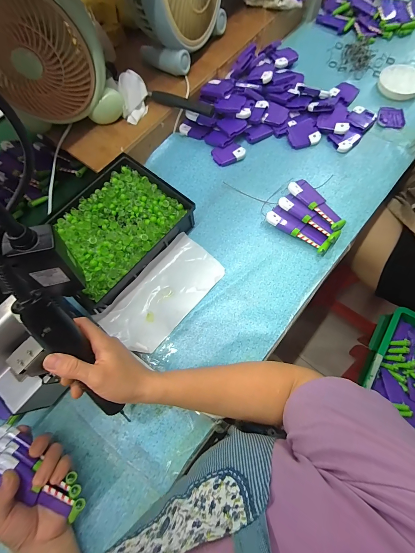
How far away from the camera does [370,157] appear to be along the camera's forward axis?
0.509 metres

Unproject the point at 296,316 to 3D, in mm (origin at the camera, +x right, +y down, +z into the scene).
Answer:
(151, 67, 417)

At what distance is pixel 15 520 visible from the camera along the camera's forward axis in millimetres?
289

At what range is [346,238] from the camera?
1.477 feet

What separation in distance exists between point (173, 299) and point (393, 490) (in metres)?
0.348

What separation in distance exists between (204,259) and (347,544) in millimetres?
372

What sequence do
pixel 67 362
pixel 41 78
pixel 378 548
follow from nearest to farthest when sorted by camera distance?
pixel 378 548 < pixel 67 362 < pixel 41 78

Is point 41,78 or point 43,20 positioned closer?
point 43,20

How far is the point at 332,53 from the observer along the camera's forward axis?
0.623m

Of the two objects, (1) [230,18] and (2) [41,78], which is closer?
(2) [41,78]

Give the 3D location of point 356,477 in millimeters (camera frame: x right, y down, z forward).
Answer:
(96, 130, 160)

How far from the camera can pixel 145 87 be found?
0.496 meters

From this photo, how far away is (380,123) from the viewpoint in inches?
20.98

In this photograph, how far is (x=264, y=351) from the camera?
15.69 inches

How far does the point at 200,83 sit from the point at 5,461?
2.372 feet

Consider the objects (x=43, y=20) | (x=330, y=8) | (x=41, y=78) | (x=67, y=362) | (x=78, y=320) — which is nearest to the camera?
(x=67, y=362)

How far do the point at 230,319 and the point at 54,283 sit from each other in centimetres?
26.0

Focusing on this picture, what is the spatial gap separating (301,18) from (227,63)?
30.8cm

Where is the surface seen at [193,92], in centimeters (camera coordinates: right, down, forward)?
(-3.0, -39.3, 52.9)

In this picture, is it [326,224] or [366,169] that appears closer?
[326,224]

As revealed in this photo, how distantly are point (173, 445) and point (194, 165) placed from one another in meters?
0.513

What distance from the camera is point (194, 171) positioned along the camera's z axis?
52.2cm

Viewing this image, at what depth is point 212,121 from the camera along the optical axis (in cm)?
52.6
